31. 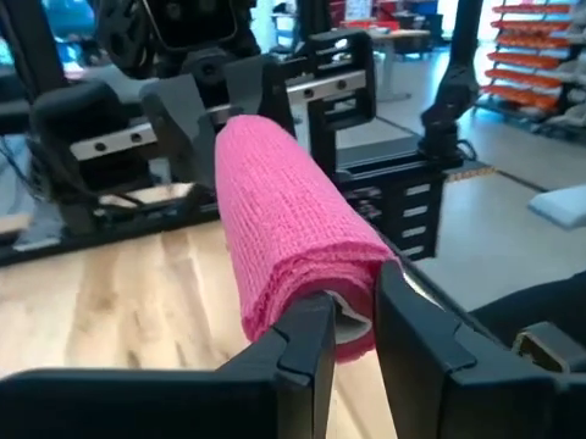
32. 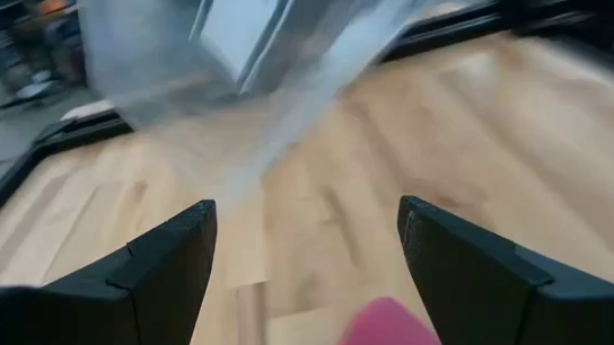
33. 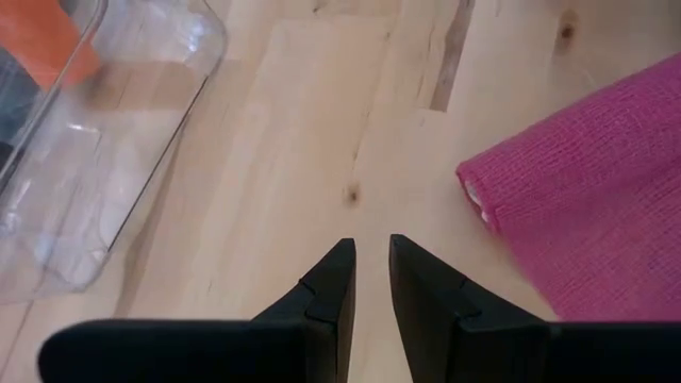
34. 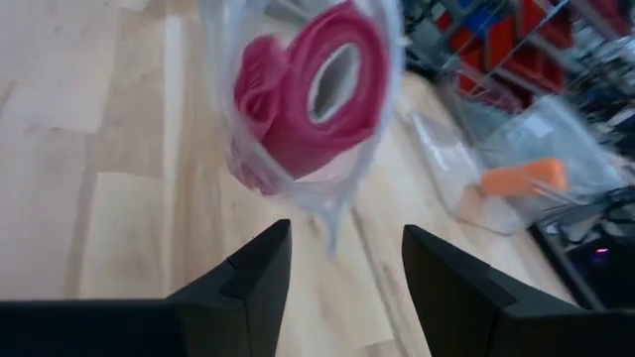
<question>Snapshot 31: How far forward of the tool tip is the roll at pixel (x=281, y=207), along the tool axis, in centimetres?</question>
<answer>2.1 cm forward.</answer>
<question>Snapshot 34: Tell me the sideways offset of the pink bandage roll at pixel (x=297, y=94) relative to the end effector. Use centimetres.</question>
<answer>Around 1.7 cm left.</answer>
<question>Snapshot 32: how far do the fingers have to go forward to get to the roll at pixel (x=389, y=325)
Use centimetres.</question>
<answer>Looks like 7.9 cm.</answer>
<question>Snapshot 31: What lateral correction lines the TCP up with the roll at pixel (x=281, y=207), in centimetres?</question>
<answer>2.2 cm left to line up with the roll at pixel (x=281, y=207).</answer>
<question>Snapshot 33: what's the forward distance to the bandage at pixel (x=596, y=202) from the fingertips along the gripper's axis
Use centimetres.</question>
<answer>The bandage at pixel (x=596, y=202) is 4.5 cm ahead.</answer>
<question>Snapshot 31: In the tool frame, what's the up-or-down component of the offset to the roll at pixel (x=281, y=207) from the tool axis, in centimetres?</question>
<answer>Approximately 1.8 cm up.</answer>
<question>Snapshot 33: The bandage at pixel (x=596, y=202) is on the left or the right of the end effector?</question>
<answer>I'm going with right.</answer>
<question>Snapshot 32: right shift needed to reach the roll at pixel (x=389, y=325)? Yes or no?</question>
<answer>Yes</answer>
